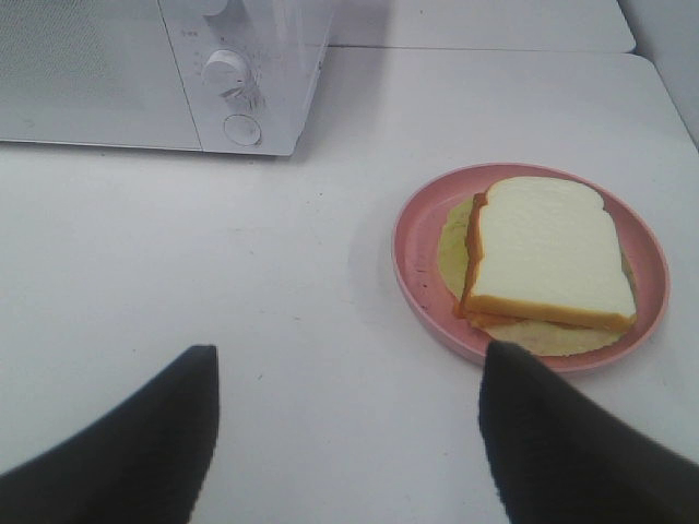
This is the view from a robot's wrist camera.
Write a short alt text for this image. A robot gripper faces a sandwich-like stack on a pink plate.
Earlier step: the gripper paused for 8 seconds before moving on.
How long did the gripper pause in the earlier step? 8 seconds
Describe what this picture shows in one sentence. A pink plate holding a slice of bread on top of some yellowish and orange layers sits on a pale surface, with a grey object with round knobs behind it and two dark, blurry gripper fingers in the foreground.
Which is the closer of the two, the pink plate @ x=422, y=272 or point x=390, y=163? pink plate @ x=422, y=272
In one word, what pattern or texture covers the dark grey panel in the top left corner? Mesh
